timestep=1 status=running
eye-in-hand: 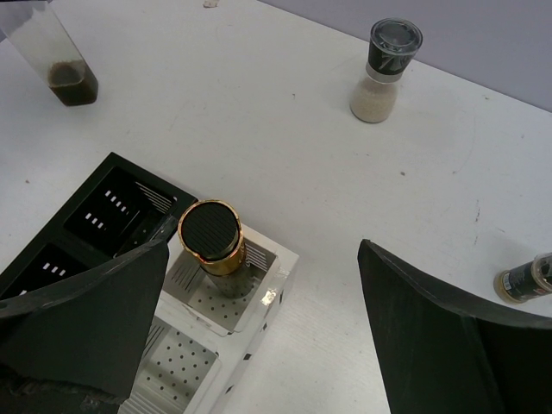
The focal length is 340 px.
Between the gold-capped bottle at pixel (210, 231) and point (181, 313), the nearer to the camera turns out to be the gold-capped bottle at pixel (210, 231).
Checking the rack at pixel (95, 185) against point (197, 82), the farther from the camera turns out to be point (197, 82).
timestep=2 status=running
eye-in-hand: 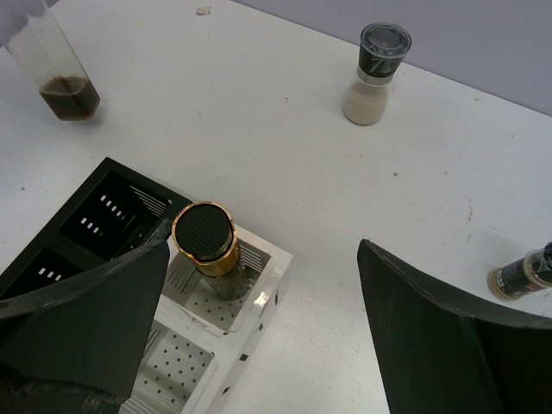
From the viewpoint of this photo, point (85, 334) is 3.4 inches away.
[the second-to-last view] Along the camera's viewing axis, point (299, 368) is 14.8 inches out.
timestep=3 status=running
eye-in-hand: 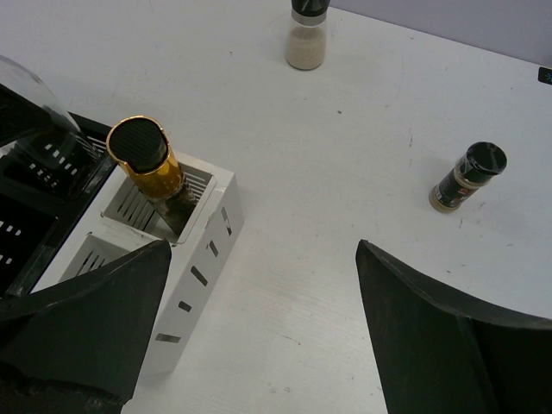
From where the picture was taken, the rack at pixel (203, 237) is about 11.7 inches away.
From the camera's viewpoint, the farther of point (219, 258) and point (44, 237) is point (219, 258).
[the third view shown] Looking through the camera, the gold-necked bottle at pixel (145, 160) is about 9.8 inches away.
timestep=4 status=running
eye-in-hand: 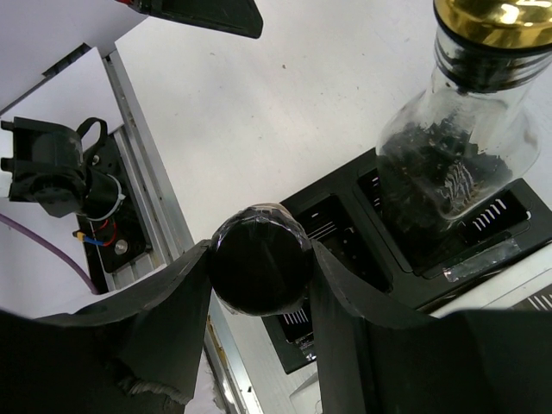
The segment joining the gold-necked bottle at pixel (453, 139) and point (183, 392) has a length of 4.7 inches.
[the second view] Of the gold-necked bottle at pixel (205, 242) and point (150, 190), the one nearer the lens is the gold-necked bottle at pixel (205, 242).
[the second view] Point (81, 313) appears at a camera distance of 3.3 inches.
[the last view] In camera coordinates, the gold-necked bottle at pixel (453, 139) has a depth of 4.6 inches.
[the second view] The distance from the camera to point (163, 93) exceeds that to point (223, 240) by 12.3 inches.
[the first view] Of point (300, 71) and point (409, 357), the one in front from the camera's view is point (409, 357).
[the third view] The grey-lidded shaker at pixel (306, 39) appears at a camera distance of 19.3 inches.
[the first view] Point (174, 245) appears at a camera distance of 11.8 inches.
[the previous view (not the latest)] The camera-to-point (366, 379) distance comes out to 14.3 inches.
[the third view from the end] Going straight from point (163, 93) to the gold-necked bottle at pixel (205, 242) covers 15.9 inches.
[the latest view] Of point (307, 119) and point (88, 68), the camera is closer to point (307, 119).
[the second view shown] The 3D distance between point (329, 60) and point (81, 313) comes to 23.0 inches.
